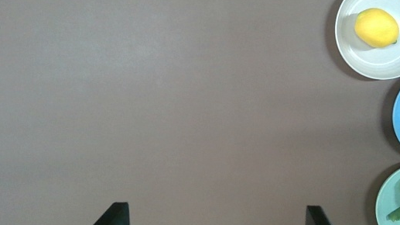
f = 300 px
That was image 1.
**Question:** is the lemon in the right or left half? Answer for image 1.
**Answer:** right

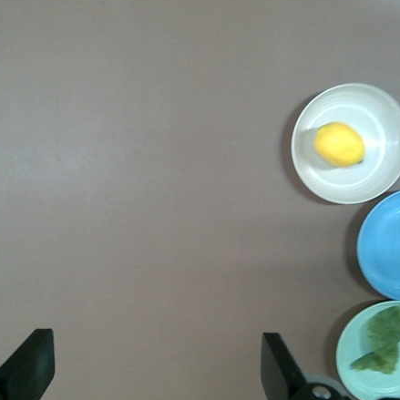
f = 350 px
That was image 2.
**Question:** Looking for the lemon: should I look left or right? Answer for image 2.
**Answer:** right

